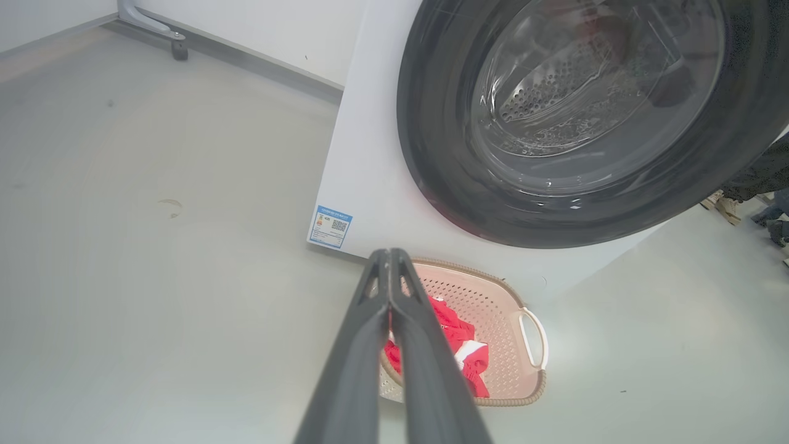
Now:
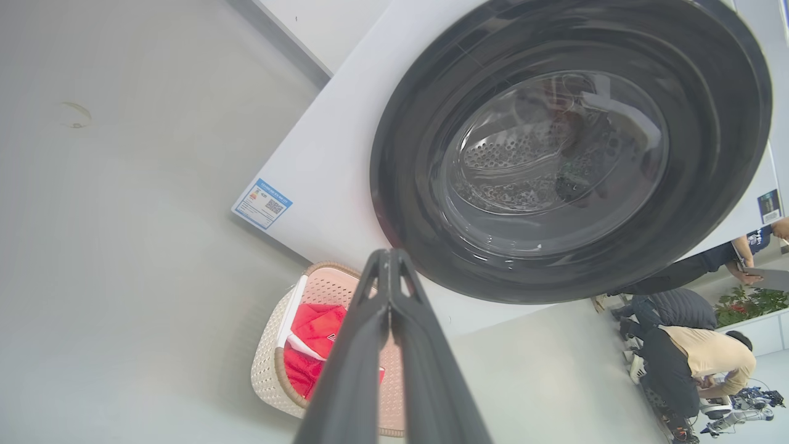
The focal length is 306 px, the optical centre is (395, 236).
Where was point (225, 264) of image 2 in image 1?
[317, 289]
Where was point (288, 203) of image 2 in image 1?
[349, 218]
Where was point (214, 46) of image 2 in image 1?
[251, 110]
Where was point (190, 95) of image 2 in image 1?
[246, 158]
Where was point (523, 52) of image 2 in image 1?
out of view
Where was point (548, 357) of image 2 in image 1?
[683, 293]
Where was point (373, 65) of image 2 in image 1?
[373, 61]
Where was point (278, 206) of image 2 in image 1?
[342, 224]
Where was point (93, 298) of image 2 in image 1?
[226, 345]
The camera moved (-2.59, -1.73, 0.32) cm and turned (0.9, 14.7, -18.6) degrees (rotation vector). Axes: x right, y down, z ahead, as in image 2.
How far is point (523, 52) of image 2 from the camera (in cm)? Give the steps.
Match in image 1: out of view, so can't triangulate
Depth by eye ≈ 32.3 cm
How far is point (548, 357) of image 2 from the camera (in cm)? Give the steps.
Match in image 1: (683, 293)
Lens distortion: too large to triangulate
Depth by eye ≈ 142.2 cm
